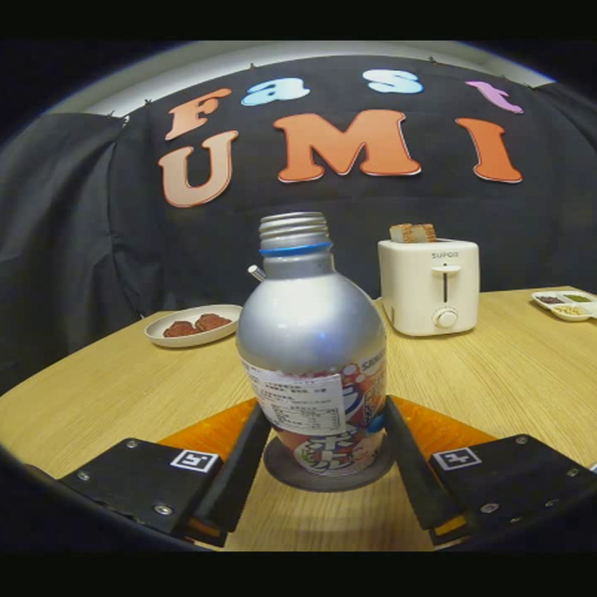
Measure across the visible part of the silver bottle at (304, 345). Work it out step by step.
Real size ~ 6.3 cm
Opposite edges: (236, 345), (386, 345)
Size in pixels = 386 - 236 = 150 px
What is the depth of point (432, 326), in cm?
35.0
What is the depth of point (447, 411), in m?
0.20
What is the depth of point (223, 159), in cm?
68.4
